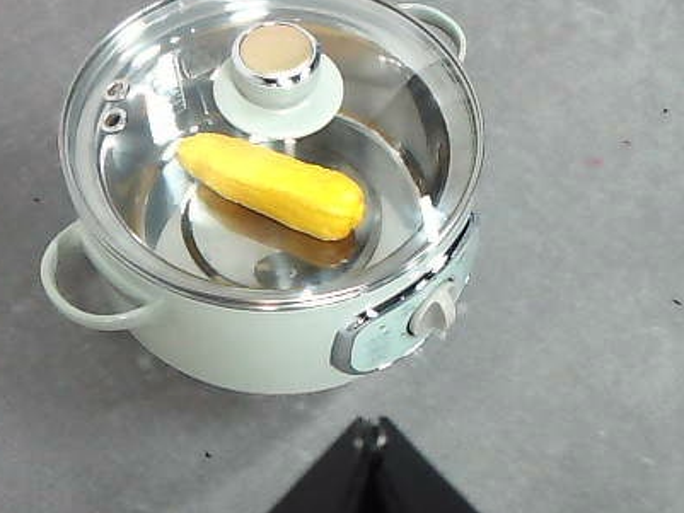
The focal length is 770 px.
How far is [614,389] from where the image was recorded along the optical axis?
515 millimetres

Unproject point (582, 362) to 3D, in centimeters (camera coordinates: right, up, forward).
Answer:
(16.6, -7.3, 52.5)

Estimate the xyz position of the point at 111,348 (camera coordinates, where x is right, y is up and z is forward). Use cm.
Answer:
(-15.5, -6.2, 52.8)

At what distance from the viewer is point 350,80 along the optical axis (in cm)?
52.6

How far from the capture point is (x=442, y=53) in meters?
0.488

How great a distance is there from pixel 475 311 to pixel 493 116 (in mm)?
183

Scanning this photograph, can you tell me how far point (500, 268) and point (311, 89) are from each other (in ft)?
0.720

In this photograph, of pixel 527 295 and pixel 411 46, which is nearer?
pixel 411 46

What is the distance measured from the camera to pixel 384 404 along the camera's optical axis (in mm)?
509

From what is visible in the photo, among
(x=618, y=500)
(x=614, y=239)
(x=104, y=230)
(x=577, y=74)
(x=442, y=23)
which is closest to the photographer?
(x=104, y=230)

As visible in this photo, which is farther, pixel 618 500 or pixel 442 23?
pixel 442 23

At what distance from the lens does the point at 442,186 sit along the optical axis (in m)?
0.456

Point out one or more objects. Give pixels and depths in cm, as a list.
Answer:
- grey desk [666, 133]: 63.3 cm
- round sage-green electric pot [260, 343]: 42.2 cm

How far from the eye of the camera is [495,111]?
0.642 metres

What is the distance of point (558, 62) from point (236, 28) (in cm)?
30.6

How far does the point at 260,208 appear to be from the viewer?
19.97 inches

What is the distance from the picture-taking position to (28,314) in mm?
540

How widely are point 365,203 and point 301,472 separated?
0.189m
